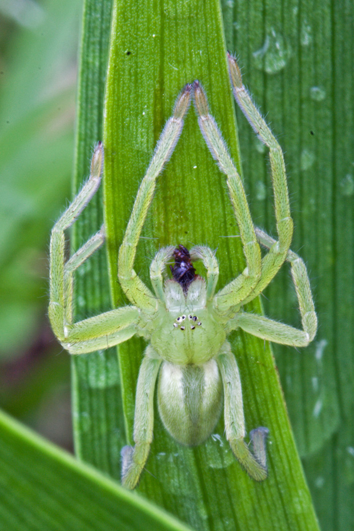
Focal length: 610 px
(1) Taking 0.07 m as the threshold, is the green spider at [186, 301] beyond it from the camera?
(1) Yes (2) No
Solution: (2) No
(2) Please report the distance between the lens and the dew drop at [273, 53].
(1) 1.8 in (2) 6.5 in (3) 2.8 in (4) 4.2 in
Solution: (1) 1.8 in
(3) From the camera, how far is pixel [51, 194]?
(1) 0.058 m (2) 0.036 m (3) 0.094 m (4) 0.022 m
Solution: (1) 0.058 m
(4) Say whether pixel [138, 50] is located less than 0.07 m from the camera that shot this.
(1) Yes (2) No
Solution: (1) Yes
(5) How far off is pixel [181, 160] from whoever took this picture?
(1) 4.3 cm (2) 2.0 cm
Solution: (1) 4.3 cm
